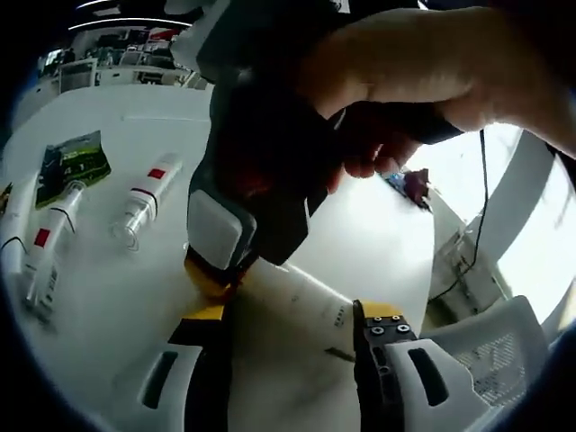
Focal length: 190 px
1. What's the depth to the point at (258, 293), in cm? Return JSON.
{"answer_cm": 13.0}
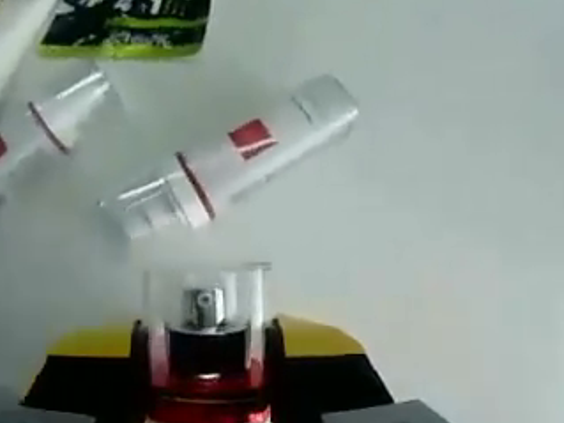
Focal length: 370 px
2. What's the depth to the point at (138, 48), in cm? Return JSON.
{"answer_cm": 19.5}
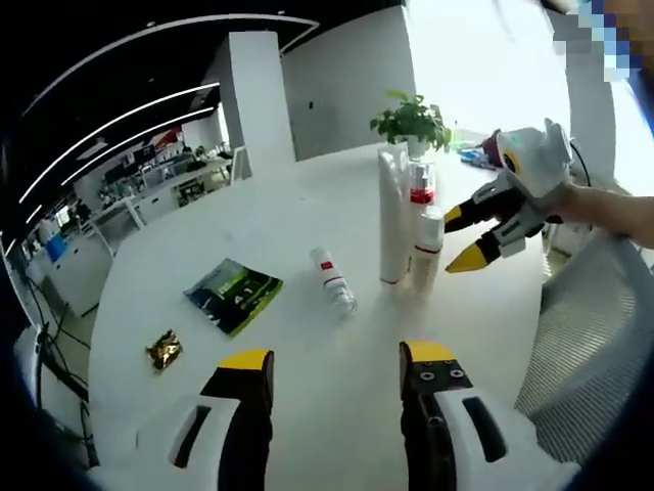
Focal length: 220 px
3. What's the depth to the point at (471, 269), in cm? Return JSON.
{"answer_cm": 19.8}
